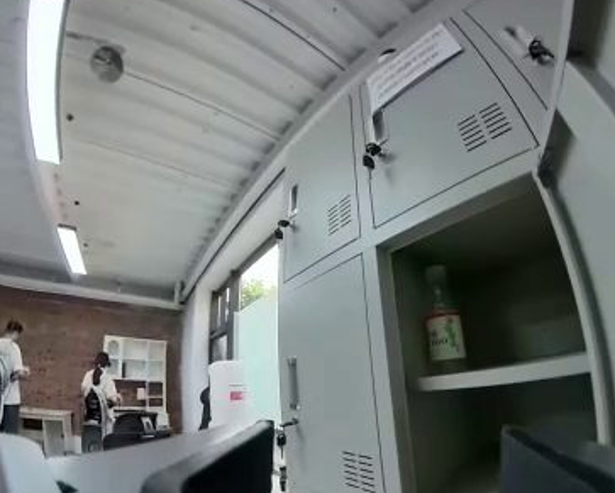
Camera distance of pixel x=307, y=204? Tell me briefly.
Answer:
Around 622 mm.
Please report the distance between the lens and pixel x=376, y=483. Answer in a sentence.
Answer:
It's 255 mm away.
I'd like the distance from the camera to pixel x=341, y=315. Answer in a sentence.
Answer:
The depth is 412 mm.
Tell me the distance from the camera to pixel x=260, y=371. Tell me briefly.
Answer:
Somewhere near 2318 mm.
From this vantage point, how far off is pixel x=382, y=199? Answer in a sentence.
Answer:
The camera is 413 mm from pixel x=382, y=199.
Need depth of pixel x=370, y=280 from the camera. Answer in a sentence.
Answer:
Its depth is about 381 mm.
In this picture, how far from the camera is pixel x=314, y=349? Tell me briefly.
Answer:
Maybe 451 mm.
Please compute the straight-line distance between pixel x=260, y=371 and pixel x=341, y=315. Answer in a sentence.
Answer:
That's roughly 2247 mm.
